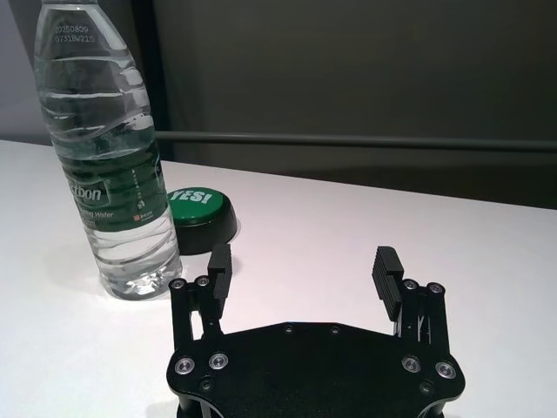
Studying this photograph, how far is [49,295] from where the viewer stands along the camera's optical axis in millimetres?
288

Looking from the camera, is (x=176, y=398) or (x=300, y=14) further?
(x=300, y=14)

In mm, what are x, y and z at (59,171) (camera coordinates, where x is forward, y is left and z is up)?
(502, 326, 60)

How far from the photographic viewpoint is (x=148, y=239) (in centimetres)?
25.9

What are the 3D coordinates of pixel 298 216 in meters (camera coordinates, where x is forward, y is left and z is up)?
(0.398, -0.021, -0.004)

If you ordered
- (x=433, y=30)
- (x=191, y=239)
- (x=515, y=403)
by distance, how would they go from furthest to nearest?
(x=433, y=30), (x=191, y=239), (x=515, y=403)

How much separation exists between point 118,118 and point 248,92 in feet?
2.412

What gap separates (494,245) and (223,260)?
1.019 feet

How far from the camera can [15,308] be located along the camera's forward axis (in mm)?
276

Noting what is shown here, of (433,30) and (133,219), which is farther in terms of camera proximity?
(433,30)

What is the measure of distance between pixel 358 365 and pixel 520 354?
20.6cm

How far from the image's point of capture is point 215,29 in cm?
82.4

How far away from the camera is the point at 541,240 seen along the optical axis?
0.355 meters

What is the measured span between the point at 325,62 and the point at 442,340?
0.813 meters

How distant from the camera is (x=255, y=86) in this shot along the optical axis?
2.905 ft

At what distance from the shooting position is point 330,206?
0.415m

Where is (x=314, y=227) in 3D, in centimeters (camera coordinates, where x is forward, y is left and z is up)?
(37.8, -3.7, -1.6)

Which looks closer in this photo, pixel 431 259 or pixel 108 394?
pixel 108 394

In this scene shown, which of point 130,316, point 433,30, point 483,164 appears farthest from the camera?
point 483,164

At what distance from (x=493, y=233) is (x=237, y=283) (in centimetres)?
27.8

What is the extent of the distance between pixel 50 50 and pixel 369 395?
0.226 metres

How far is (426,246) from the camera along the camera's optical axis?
347 mm

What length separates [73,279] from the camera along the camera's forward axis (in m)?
0.305
